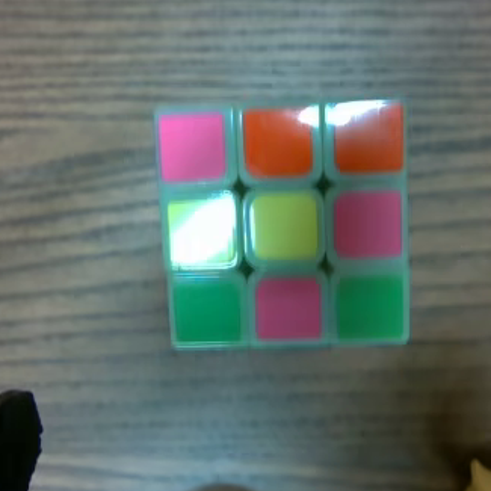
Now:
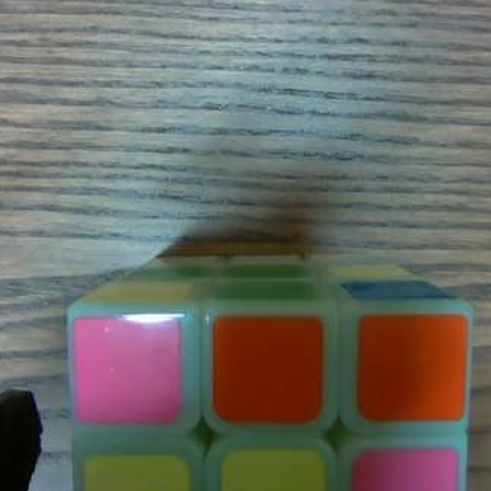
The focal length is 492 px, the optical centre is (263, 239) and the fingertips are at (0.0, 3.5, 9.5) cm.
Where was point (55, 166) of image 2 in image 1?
[122, 66]
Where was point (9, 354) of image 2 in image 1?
[98, 208]
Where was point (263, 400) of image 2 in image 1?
[276, 162]
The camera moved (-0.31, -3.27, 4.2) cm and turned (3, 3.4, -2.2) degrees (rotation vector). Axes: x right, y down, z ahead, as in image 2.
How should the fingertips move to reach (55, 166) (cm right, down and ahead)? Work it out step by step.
Same point in image 1: (122, 66)
Lens distortion: small
Without the rotation = (122, 66) rotated by (-3, -3.4, 2.2) degrees = (99, 86)
Shift in y = 86 − 166 = -80 px
Pixels from centre = 86 − 239 = -153 px
Depth = (focal length × move down − pixels from centre × move ahead) ÷ shift = (492 × (-3.27) − (-153) × 4.2) ÷ (-80) = (-1608.84 − (-642.6)) ÷ (-80) = -966.24 ÷ (-80) = 12.1 cm
Right of the camera = (x − centre x) × depth ÷ focal length = (55 − 263) × 12.1 ÷ 492 = -5.1 cm
Down from the camera = (y − centre y) × depth ÷ focal length = (166 − 239) × 12.1 ÷ 492 = -1.8 cm
Offset = (right, down, depth) − fingertips = (-5.1, -1.8, 12.1) − (0.0, 3.5, 9.5) = (-5.1, -5.3, 2.6) cm
Between the fingers? no
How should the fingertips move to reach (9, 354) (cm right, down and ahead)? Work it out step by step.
Same point in image 1: (98, 208)
Lens distortion: small
Without the rotation = (98, 208) rotated by (-3, -3.4, 2.2) degrees = (66, 226)
Shift in y = 226 − 354 = -128 px
Pixels from centre = 226 − 239 = -13 px
Depth = (focal length × move down − pixels from centre × move ahead) ÷ shift = (492 × (-3.27) − (-13) × 4.2) ÷ (-128) = (-1608.84 − (-54.6)) ÷ (-128) = -1554.24 ÷ (-128) = 12.1 cm
Right of the camera = (x − centre x) × depth ÷ focal length = (9 − 263) × 12.1 ÷ 492 = -6.2 cm
Down from the camera = (y − centre y) × depth ÷ focal length = (354 − 239) × 12.1 ÷ 492 = 2.8 cm
Offset = (right, down, depth) − fingertips = (-6.2, 2.8, 12.1) − (0.0, 3.5, 9.5) = (-6.2, -0.7, 2.6) cm
Between the fingers? no
